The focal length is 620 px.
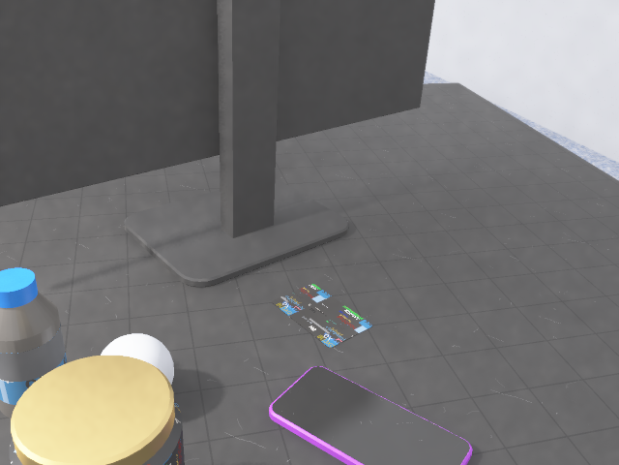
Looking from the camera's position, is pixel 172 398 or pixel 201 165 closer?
pixel 172 398

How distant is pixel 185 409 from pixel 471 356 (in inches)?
9.78

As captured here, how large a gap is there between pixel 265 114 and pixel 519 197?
392 mm

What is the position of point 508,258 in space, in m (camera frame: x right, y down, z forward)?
(0.222, 0.029, 0.698)

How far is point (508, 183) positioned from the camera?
2.887 feet

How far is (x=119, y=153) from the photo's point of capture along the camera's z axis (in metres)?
0.582

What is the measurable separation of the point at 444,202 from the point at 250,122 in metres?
0.306

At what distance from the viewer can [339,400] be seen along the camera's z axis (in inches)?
18.83

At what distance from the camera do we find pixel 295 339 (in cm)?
55.3

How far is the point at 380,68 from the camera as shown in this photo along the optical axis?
761mm

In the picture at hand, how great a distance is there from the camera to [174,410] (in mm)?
342

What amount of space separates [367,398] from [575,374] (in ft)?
0.623

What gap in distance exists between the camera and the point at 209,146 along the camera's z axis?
0.645m

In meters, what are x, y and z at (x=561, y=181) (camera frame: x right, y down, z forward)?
(0.362, -0.073, 0.896)

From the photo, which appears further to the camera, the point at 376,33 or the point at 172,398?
the point at 376,33

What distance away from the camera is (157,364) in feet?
1.467

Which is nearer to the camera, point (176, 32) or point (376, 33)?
point (176, 32)
